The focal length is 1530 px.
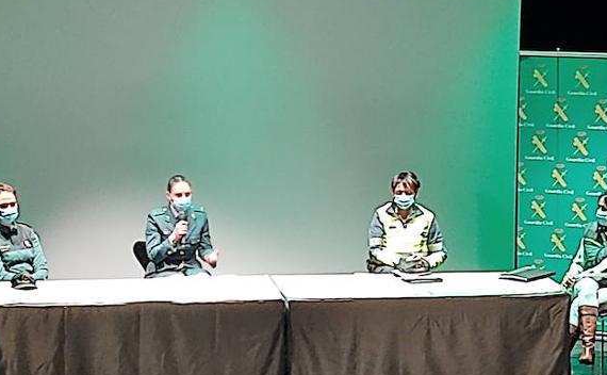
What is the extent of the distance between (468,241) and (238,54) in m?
1.75

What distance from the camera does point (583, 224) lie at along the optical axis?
337 inches

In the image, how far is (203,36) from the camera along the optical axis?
8803mm

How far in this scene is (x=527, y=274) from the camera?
7.35m

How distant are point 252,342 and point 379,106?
7.78 feet

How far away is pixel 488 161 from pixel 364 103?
81 centimetres

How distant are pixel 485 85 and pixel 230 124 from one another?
1503 millimetres

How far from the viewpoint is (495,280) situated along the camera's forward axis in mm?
7382

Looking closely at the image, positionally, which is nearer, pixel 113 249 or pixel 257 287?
pixel 257 287

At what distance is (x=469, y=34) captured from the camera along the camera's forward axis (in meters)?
8.91

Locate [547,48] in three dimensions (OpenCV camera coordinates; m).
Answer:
(1.40, -0.80, 8.79)

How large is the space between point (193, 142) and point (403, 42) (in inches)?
53.1

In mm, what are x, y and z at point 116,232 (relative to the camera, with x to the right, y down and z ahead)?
(-1083, 262, 8823)

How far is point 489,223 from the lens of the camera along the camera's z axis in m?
9.04

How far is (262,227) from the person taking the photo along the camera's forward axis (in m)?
8.95

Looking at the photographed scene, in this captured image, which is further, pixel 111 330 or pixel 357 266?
pixel 357 266

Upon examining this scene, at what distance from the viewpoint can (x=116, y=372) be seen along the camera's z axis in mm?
6899

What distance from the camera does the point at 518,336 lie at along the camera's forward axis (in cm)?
714

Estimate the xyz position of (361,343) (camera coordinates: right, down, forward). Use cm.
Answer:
(27, 72, 705)

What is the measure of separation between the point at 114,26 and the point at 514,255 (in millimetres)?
2687

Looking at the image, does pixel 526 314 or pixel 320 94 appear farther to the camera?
pixel 320 94
